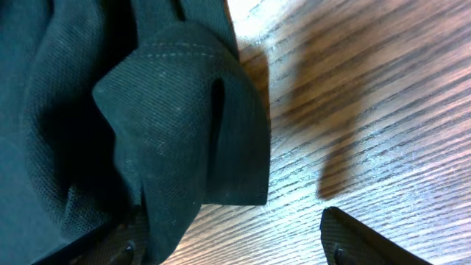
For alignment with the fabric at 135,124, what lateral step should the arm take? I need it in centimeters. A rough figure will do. Maybe 3 cm to the left.
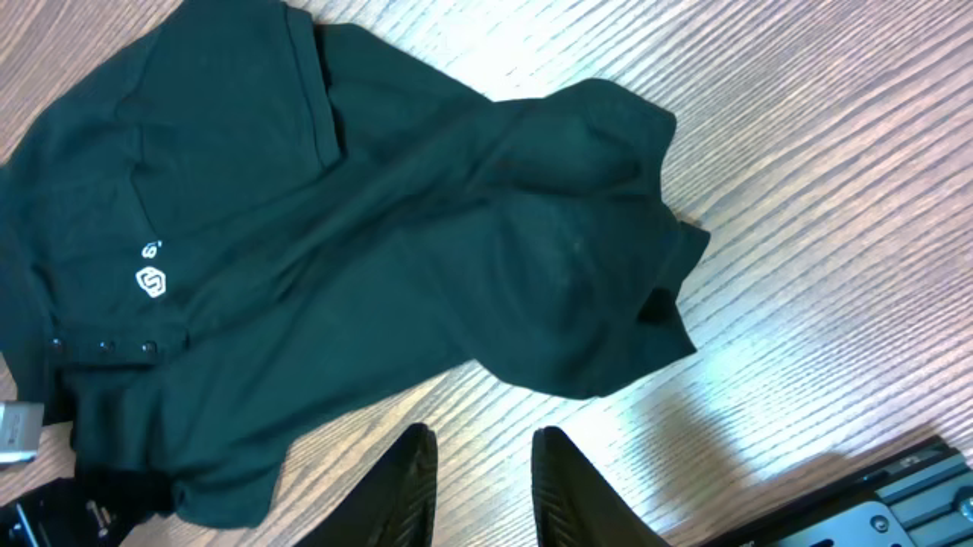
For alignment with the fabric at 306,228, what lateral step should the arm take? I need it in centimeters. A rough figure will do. Maybe 13 cm to the left.
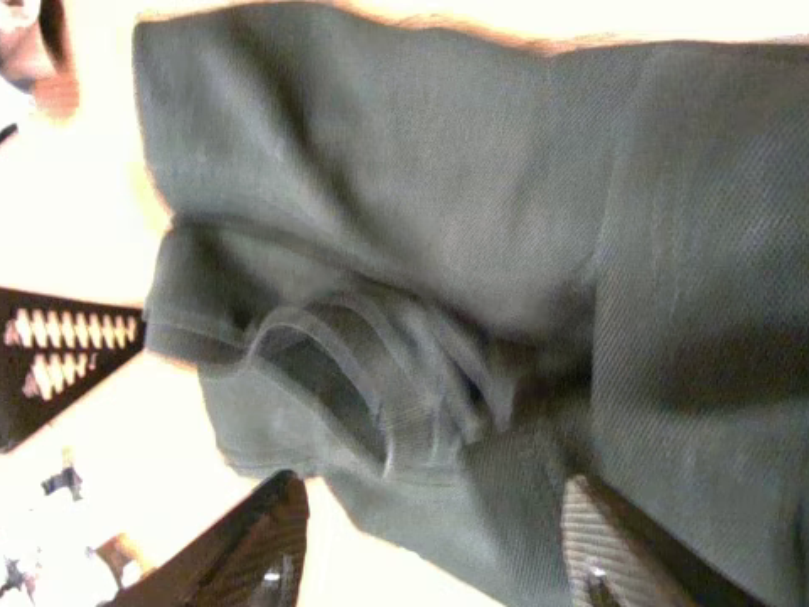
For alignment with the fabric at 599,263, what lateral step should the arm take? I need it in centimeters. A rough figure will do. Maybe 4 cm to the right.
